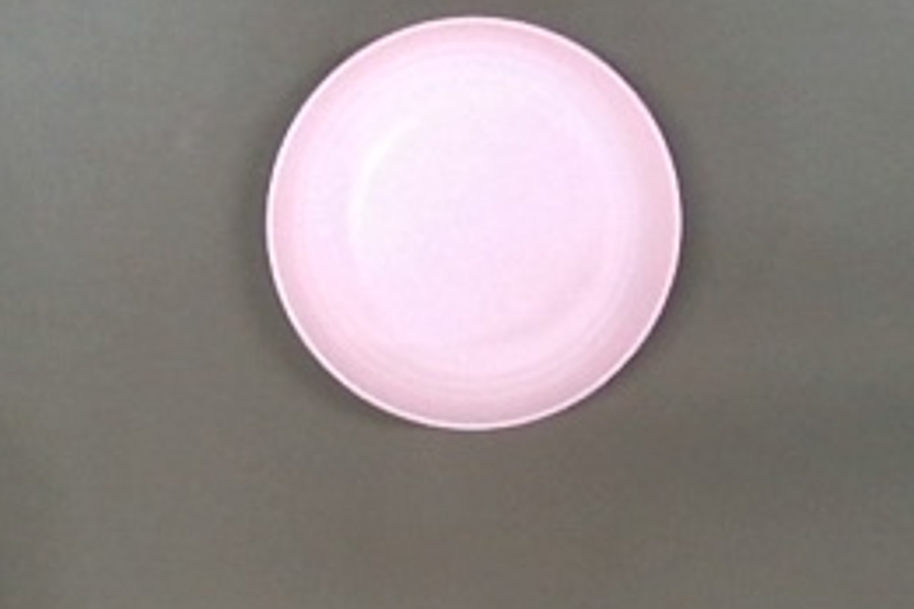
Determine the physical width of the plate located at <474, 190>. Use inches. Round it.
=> It measures about 8 inches.
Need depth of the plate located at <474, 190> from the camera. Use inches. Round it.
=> Around 26 inches.
